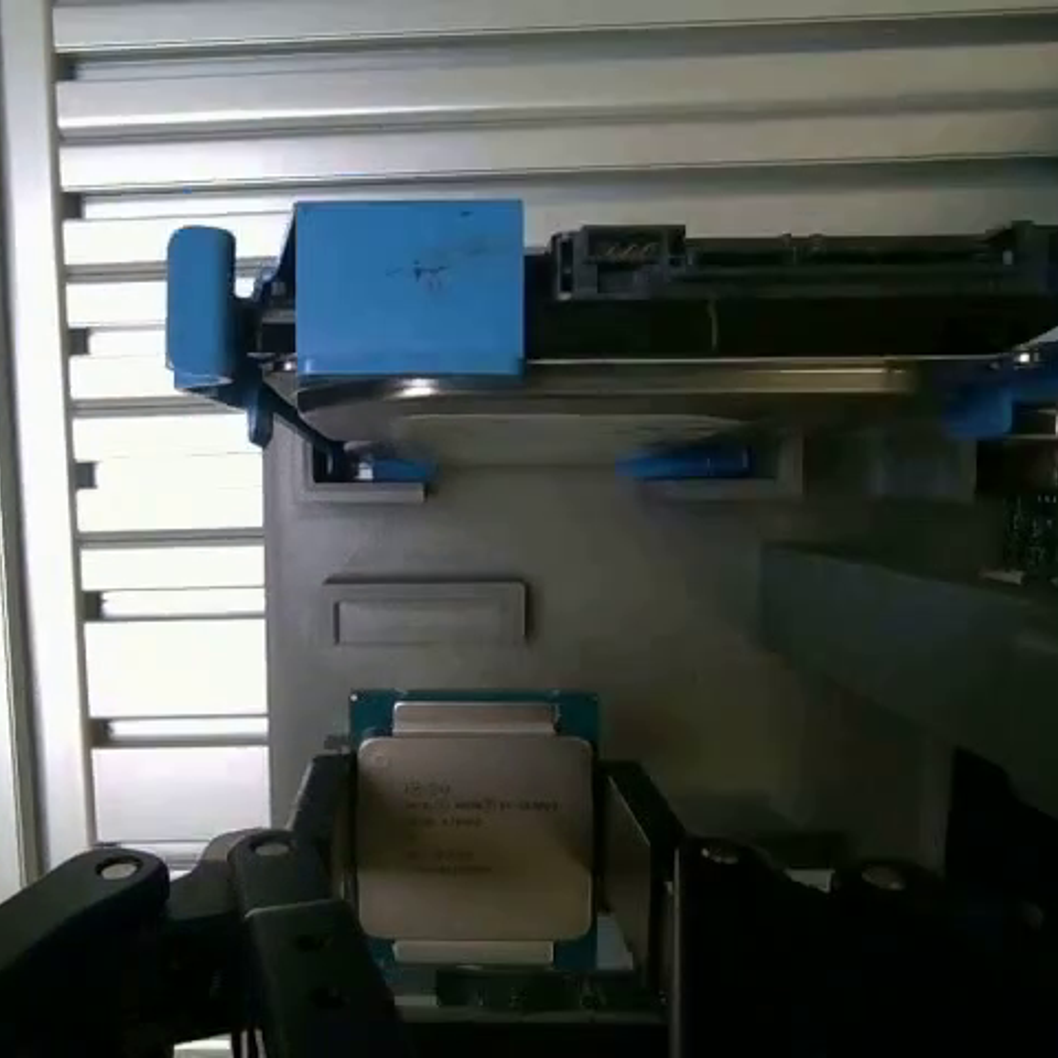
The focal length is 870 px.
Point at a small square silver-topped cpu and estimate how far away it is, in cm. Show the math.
Pixel: (474, 825)
Edge pixels: (473, 735), (473, 940)
Apparent size = 940 − 735 = 205 px
Real size ≈ 3.4 cm
Distance from the camera = focal length × real size ÷ apparent size = 870 × 3.4 ÷ 205 = 14.4 cm
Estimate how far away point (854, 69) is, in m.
0.246
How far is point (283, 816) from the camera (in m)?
0.260
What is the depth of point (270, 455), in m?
0.254
